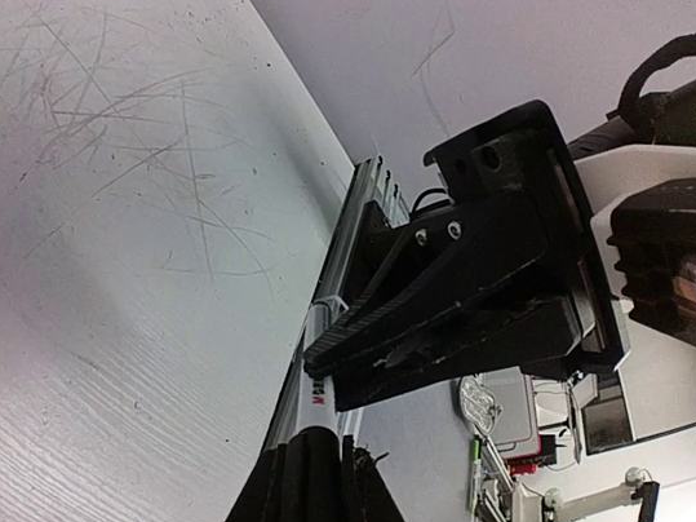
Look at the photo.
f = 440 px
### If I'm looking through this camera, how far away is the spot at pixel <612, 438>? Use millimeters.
around 4159 millimeters

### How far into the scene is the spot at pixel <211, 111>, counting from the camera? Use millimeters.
around 376 millimeters

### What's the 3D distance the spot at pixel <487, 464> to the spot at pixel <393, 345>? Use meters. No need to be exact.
around 0.82 meters

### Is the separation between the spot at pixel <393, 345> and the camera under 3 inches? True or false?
false

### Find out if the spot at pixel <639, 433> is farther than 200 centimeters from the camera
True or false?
true

